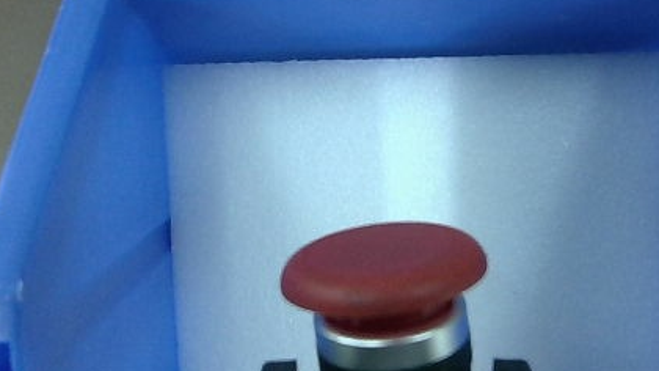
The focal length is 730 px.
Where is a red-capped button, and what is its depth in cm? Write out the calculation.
Location: (377, 280)
Edges: (281, 278), (479, 278)
Apparent size = 479 - 281 = 198 px
True size ≈ 3.9 cm
Depth = focal length × true size / apparent size = 730 × 3.9 / 198 = 14.4 cm
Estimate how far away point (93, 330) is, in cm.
18.2
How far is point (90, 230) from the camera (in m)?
0.181
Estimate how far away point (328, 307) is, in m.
0.138
